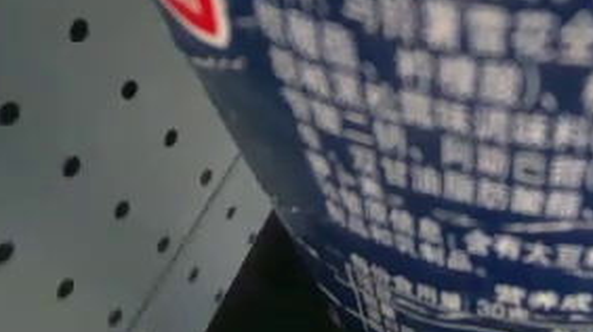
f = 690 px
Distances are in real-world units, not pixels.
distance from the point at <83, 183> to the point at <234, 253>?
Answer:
8.7 cm
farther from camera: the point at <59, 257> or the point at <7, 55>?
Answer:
The point at <59, 257>
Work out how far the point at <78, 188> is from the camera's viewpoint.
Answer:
19.0 cm
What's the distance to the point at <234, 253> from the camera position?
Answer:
26.7 cm
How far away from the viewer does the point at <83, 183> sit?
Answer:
19.0 cm
